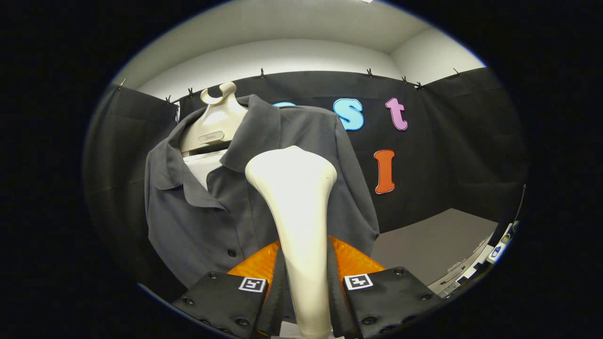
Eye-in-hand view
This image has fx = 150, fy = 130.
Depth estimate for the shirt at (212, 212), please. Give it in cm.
approximately 19.5 centimeters

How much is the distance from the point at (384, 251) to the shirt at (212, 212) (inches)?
approximately 16.6 inches

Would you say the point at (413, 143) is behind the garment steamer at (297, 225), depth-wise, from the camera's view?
yes

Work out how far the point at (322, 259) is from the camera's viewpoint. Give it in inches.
approximately 4.2 inches

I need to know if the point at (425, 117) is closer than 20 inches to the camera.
no

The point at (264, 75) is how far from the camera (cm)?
approximately 83.8 centimeters

